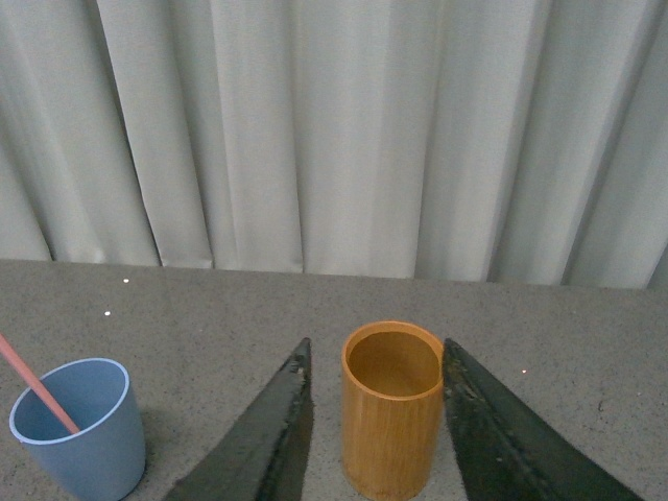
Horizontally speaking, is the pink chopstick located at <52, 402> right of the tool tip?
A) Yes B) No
B
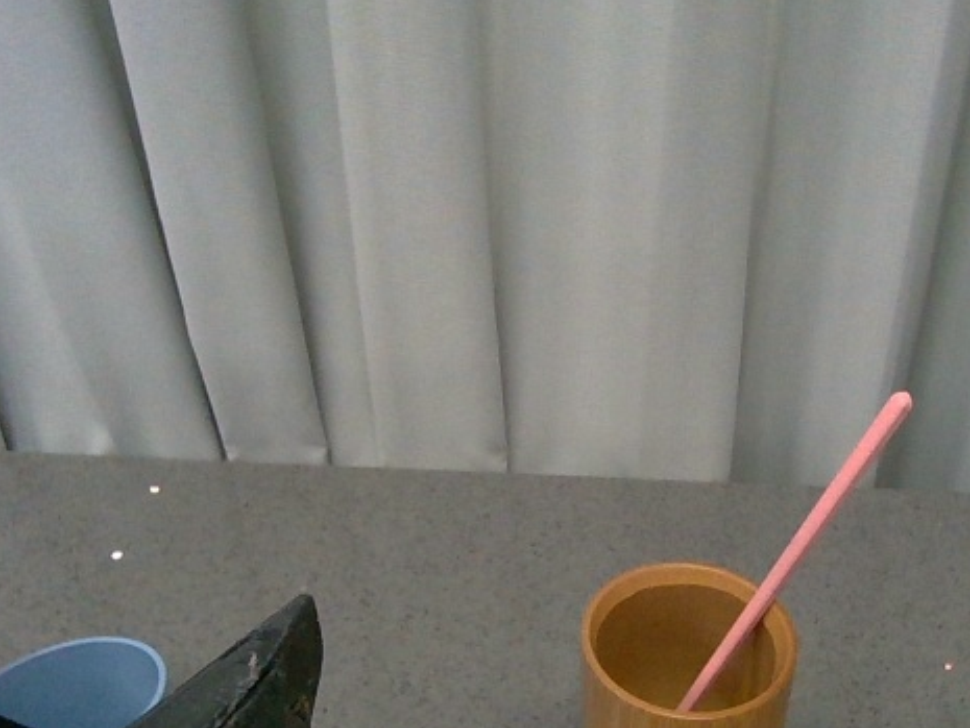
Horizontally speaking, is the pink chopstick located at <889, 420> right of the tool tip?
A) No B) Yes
B
